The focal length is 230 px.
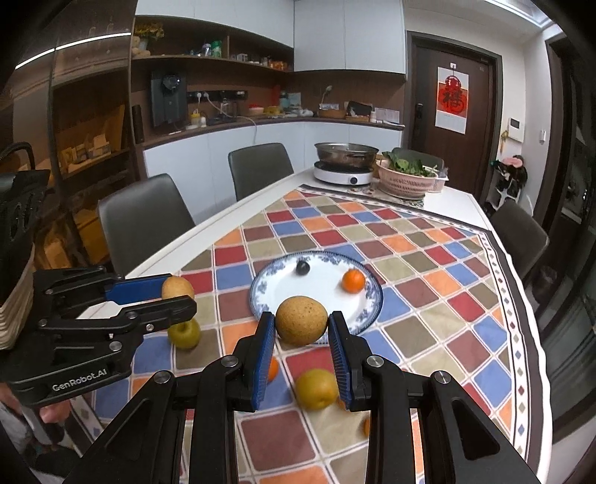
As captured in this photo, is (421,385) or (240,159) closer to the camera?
(421,385)

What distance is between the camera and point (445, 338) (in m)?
0.291

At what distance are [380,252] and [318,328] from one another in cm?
41.2

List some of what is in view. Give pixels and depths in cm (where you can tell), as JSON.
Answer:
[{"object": "green apple", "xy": [184, 334], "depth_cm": 26.3}, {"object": "dark plum", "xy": [303, 267], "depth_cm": 40.9}, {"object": "yellow pear", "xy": [317, 388], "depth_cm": 20.5}, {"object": "blue-rimmed white plate", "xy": [320, 294]}, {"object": "tangerine", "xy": [353, 280], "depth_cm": 36.5}]

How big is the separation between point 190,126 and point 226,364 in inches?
63.56

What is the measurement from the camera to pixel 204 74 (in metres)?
1.170

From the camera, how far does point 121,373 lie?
0.222ft

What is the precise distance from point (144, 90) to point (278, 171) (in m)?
1.037

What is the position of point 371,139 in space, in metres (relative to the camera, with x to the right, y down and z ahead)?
(0.596, -1.007, 1.722)

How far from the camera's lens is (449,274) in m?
0.417

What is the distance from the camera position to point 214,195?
1.214 metres

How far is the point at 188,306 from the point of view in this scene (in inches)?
5.29

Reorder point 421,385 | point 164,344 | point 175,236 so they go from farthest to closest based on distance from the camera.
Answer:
point 175,236, point 164,344, point 421,385

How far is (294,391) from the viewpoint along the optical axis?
241mm

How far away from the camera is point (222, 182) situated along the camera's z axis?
4.070 feet

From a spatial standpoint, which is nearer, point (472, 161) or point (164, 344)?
point (164, 344)

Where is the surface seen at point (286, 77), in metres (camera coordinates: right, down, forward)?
(-0.154, -1.832, 1.819)

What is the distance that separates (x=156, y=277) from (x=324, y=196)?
2.190 feet
